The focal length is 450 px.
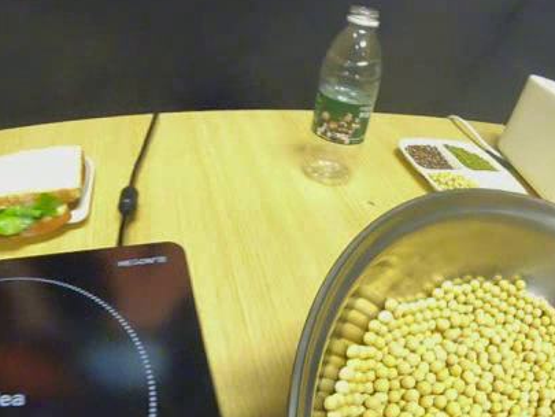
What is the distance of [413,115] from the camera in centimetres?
68.7

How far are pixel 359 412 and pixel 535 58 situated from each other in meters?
0.832

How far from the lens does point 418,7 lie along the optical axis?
0.594 metres

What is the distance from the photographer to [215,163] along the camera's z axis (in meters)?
0.470

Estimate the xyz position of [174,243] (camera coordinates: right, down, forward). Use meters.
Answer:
(-0.078, 0.029, 0.327)

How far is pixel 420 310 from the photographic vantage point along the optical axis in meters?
0.187

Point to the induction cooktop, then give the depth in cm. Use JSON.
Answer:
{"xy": [6, 401], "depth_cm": 18.9}

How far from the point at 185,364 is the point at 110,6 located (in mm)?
508

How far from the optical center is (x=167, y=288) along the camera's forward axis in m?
0.285

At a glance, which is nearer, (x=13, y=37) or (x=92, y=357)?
(x=92, y=357)

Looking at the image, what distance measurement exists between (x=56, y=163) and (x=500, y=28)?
28.54 inches

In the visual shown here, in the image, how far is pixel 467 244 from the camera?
0.195 metres

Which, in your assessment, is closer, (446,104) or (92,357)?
(92,357)

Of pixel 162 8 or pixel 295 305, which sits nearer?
pixel 295 305

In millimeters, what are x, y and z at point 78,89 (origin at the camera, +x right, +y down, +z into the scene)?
(-273, -200, 556)

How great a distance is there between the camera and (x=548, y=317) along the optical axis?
0.639 ft

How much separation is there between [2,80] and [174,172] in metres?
0.328

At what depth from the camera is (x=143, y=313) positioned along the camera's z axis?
10.36 inches
